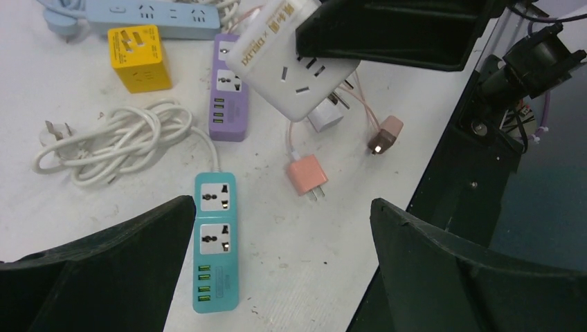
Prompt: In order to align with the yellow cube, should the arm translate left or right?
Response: left

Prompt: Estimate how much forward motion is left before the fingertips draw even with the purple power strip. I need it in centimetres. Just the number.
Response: 26.1

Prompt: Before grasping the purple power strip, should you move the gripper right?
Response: No

